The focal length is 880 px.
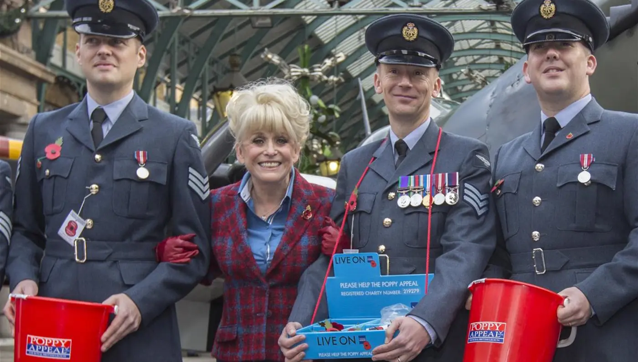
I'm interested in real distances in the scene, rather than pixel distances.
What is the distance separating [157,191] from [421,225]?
3.59ft

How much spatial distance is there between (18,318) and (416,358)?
1.50 m

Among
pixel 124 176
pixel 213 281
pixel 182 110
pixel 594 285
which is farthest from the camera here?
pixel 182 110

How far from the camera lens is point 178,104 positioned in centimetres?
2145

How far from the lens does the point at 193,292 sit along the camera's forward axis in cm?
713

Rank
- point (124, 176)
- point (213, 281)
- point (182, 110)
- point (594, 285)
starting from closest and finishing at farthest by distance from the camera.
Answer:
1. point (594, 285)
2. point (124, 176)
3. point (213, 281)
4. point (182, 110)

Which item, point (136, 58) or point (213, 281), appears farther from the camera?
point (213, 281)

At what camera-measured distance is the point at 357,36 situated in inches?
976

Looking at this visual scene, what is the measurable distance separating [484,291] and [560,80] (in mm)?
885

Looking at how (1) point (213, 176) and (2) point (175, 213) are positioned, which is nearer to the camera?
(2) point (175, 213)

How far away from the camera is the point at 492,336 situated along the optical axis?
298cm

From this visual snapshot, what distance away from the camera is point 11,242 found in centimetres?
367

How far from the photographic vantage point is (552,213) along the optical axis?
3.31m

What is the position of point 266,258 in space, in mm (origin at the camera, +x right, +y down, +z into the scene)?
(-223, 331, 3750)

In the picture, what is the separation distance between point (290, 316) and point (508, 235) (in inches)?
36.1

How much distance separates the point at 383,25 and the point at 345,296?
1.19m

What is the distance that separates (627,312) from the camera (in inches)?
124

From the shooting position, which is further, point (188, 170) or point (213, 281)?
point (213, 281)

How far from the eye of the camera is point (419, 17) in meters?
3.75

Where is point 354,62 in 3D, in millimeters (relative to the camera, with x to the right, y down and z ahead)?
(1076, -3603, 26781)

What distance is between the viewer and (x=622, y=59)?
4598mm

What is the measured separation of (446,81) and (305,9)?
1464cm

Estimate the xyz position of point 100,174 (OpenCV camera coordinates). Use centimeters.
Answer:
(-90, -3, 360)
